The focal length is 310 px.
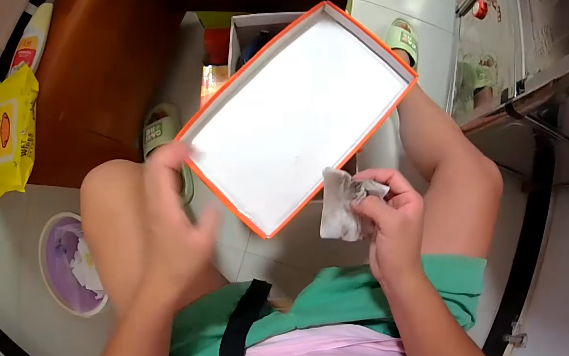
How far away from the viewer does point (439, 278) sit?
1.162ft

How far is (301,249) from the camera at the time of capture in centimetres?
76.1

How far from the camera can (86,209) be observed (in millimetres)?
325

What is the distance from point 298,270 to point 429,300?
1.705 feet

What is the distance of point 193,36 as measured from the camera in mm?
833

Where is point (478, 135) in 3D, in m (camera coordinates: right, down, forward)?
(0.603, -0.132, 0.824)

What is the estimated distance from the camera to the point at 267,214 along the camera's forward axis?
1.226 feet

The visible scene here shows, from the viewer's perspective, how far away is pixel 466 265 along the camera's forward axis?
1.204 ft

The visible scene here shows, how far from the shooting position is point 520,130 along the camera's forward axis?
29.09 inches

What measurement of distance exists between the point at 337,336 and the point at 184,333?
0.181 m

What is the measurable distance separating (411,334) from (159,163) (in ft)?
0.986

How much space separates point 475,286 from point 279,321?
11.46 inches

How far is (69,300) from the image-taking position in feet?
1.750

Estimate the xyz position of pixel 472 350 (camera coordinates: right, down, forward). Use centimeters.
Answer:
(20.2, 18.9, 25.4)

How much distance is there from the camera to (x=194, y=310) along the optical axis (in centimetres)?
35.3

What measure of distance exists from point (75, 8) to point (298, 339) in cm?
59.5

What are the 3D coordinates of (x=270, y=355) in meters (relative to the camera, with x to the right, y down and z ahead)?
(-0.018, 0.200, 0.308)
